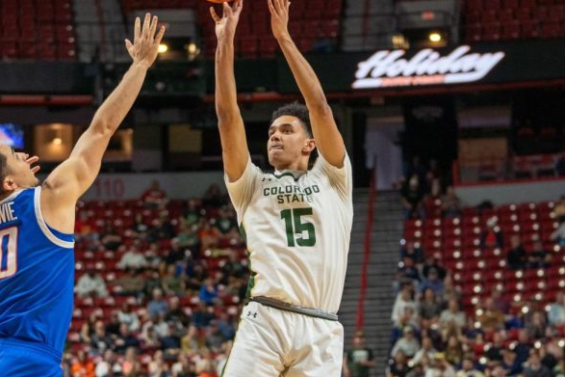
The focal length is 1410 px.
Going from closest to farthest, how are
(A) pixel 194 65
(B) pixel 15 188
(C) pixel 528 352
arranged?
(B) pixel 15 188
(C) pixel 528 352
(A) pixel 194 65

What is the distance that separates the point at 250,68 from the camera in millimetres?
32173

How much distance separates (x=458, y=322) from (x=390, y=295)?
12.9 feet

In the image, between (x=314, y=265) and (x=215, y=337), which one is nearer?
(x=314, y=265)

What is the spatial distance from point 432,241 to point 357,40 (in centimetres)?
642

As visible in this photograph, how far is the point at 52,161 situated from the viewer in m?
37.0

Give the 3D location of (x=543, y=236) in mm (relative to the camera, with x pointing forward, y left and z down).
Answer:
(31415, -5794, 1073)

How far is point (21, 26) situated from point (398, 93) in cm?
976

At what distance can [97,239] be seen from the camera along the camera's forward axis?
3278 cm

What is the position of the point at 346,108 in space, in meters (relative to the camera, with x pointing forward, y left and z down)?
(36.81, -1.65, -2.08)

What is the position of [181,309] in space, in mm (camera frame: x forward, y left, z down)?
(29661, 2138, 2566)

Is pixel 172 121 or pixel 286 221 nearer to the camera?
pixel 286 221

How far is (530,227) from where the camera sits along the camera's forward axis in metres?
32.0

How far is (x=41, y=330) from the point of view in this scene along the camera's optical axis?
7201mm

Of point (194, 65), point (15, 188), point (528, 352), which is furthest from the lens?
point (194, 65)

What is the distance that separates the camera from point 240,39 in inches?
1355

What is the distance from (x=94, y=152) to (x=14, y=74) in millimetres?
25668

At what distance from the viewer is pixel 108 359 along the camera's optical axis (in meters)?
27.0

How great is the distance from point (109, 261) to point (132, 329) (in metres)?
3.53

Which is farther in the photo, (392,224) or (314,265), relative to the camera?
(392,224)

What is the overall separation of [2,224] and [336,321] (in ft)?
7.22

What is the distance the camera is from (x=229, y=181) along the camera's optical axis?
8548 millimetres

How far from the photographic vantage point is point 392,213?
34.6 meters
